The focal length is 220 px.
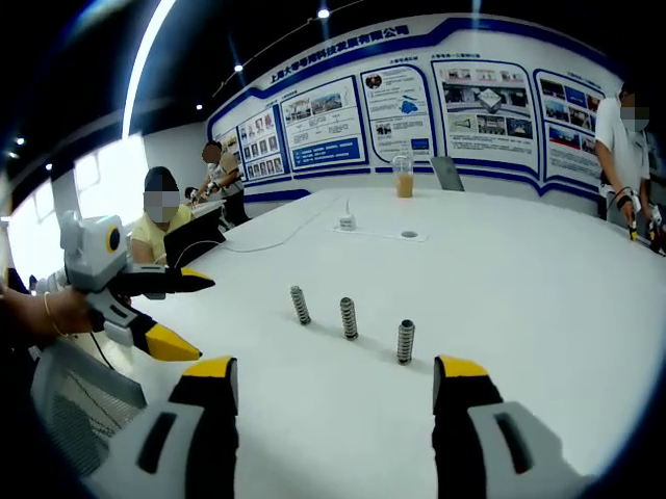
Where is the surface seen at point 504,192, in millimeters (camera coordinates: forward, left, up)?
(1558, -1578, 606)

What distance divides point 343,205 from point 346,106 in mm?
1871

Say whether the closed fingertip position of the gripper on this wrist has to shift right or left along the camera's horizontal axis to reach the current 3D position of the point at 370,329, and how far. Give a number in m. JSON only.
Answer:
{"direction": "right", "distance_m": 0.039}

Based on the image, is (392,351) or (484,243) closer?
(392,351)

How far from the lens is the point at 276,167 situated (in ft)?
10.043

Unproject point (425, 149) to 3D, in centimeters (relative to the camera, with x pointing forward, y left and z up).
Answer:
(182.4, -85.8, 105.0)

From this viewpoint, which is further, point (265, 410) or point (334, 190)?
point (334, 190)

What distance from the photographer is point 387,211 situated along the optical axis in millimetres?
702

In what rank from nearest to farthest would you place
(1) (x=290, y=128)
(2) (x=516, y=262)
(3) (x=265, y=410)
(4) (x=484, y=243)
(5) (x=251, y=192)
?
(3) (x=265, y=410) → (2) (x=516, y=262) → (4) (x=484, y=243) → (1) (x=290, y=128) → (5) (x=251, y=192)

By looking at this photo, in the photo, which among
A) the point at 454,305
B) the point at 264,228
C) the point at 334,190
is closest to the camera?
the point at 454,305

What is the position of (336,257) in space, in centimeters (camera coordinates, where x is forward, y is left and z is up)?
(46.0, 0.1, -0.1)

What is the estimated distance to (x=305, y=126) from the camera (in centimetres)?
241.8

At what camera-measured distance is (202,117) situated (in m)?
3.466

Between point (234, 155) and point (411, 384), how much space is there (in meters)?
4.334

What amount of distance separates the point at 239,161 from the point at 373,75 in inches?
110.87

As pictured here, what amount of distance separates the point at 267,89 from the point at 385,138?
1972 millimetres

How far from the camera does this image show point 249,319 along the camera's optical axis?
313 millimetres

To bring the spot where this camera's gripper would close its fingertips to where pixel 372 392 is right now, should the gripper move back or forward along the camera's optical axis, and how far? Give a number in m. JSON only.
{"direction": "forward", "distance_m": 0.059}

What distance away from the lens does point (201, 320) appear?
0.319 m

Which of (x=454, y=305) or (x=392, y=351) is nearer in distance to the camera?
(x=392, y=351)

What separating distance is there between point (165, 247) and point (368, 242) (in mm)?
578

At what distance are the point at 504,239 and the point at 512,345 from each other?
0.332 meters

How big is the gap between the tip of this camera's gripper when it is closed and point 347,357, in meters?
0.118

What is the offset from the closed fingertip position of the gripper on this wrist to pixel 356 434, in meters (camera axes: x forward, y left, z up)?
(0.021, -0.013, -0.095)

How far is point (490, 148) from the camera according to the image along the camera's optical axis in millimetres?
1437

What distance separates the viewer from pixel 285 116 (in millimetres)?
2492

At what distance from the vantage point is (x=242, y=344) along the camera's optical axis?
265 mm
